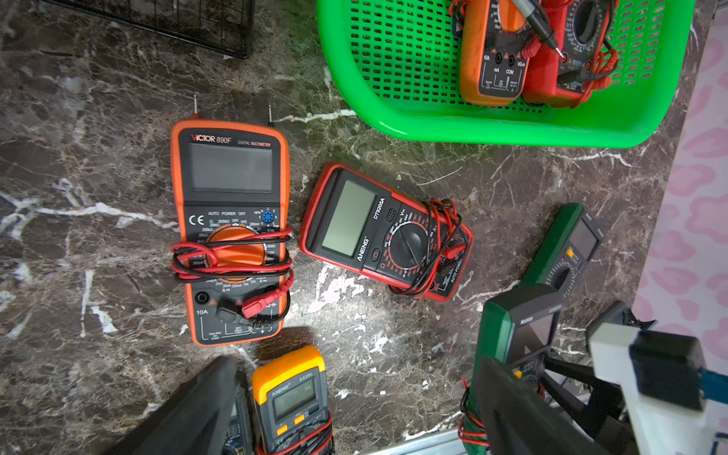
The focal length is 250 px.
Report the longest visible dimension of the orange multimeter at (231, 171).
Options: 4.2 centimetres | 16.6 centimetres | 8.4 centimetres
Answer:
16.6 centimetres
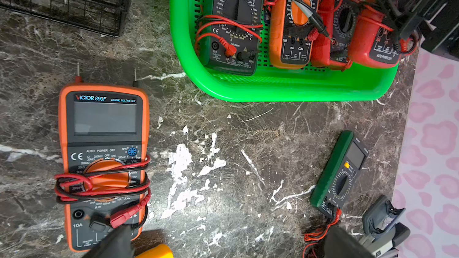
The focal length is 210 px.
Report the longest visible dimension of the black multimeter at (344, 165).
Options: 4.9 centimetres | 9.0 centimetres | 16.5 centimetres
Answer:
16.5 centimetres
